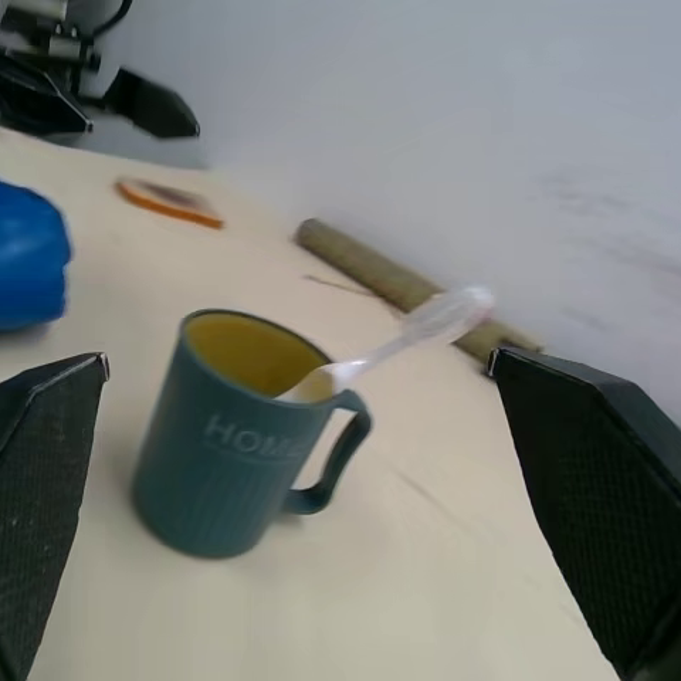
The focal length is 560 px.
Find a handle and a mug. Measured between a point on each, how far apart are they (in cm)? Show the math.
Handle: pixel (304, 502), depth ≈ 26.6 cm
Mug: pixel (224, 450), depth ≈ 22.1 cm
Gap in the image plane ≈ 4.8 cm
Depth gap = 26.6 - 22.1 = 4.5 cm
Total distance = √(gap in the image plane² + depth gap²) = √(4.8² + 4.5²) = 6.6 cm
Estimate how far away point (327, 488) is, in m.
0.265
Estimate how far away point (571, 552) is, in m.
0.076
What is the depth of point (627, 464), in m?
0.066
